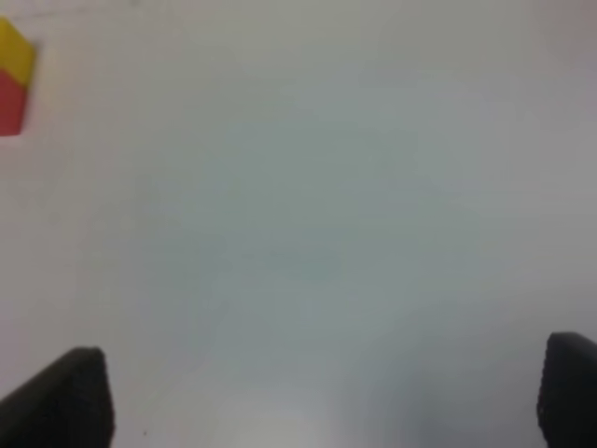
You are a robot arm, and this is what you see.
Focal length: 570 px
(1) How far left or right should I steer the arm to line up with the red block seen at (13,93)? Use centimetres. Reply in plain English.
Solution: I'd say 20.2 cm left.
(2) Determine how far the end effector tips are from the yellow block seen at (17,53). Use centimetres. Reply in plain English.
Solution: approx 40.6 cm
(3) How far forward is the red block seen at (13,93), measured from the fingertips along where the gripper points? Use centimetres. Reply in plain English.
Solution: That'd be 33.0 cm.
